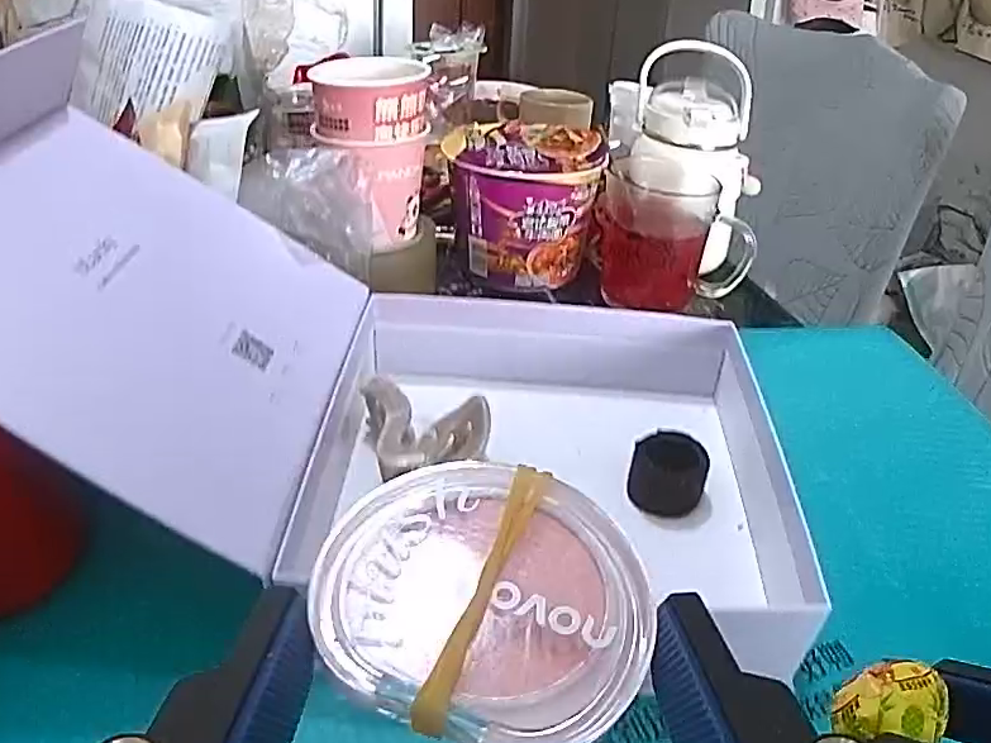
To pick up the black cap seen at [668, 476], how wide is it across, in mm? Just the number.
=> 41
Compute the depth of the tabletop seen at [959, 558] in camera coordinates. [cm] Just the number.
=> 36.5
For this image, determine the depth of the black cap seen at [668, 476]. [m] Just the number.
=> 0.379
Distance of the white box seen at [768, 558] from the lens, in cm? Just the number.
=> 34.9
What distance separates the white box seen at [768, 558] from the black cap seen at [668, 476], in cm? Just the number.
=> 6.5
